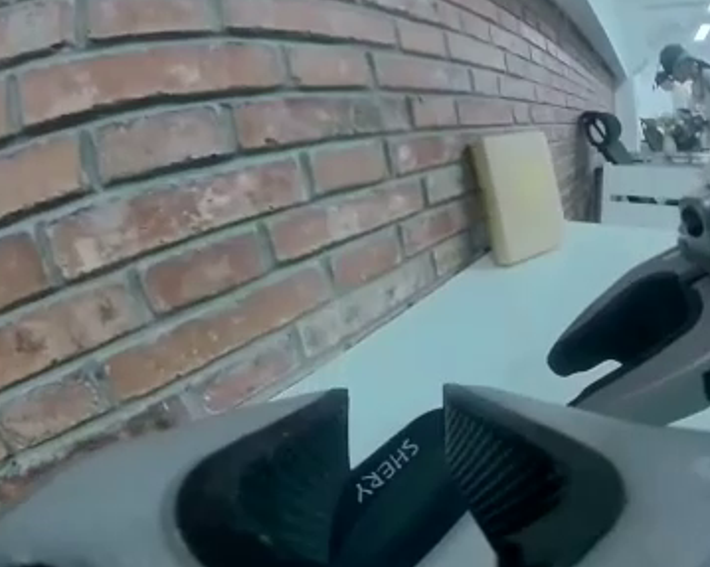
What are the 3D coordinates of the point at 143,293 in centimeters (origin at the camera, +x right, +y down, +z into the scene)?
(-17.8, 1.2, 22.9)

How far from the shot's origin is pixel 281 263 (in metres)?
0.30

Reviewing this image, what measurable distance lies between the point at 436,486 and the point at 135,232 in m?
0.28

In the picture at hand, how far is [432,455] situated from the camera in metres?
0.17

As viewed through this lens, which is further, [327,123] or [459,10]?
[459,10]

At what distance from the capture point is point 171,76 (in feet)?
0.65

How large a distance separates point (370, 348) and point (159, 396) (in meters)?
0.23

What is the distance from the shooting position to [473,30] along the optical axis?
0.42 m

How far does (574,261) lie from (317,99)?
474 millimetres

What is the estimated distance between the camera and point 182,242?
0.790 ft

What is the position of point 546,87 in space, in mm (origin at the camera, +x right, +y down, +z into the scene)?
(565, -575, 666)

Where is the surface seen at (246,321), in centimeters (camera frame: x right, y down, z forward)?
(-10.7, 3.8, 29.2)

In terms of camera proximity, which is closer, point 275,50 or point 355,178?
point 275,50

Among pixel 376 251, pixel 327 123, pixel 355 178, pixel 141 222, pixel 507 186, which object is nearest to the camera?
pixel 141 222

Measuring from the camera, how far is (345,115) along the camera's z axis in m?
0.31

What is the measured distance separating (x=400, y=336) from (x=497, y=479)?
1.024 ft

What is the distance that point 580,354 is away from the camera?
138mm

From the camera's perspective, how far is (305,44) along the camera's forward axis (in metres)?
0.26

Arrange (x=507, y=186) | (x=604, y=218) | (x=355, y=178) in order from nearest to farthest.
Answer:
(x=355, y=178), (x=507, y=186), (x=604, y=218)

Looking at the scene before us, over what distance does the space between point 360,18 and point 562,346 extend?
1.330ft

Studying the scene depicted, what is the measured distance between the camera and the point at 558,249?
0.48 meters

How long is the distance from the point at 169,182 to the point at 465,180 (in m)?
0.44

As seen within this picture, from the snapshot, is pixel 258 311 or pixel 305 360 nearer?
pixel 258 311
